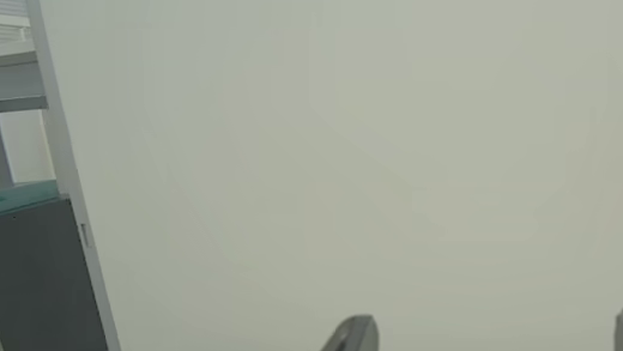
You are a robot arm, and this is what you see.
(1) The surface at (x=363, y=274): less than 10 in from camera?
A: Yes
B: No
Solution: B
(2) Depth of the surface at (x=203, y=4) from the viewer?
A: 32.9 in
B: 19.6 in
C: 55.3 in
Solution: A
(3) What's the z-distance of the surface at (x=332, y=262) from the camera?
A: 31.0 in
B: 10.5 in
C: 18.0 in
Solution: A
